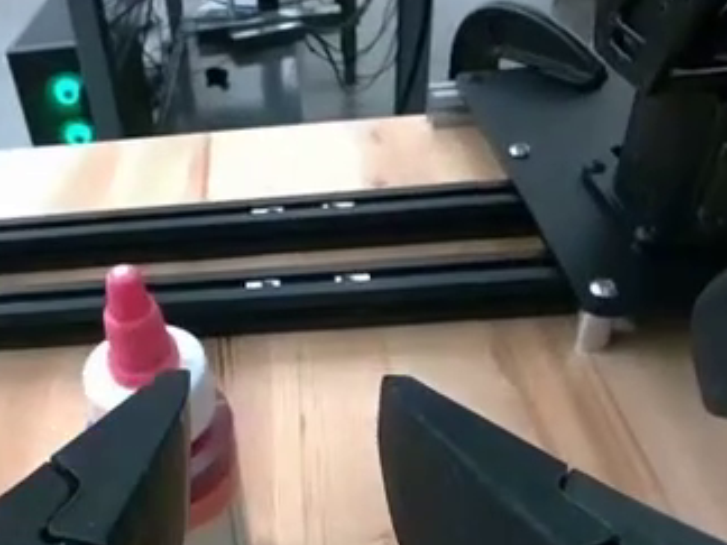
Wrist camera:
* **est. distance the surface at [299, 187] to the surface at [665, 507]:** 23.5cm
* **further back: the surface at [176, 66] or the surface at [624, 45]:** the surface at [176, 66]
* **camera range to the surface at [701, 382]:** 15.2cm
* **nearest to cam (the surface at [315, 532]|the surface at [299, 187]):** the surface at [315, 532]
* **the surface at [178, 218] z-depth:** 34.9cm
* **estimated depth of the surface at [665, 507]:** 24.9cm
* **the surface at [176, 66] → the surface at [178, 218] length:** 200.7cm
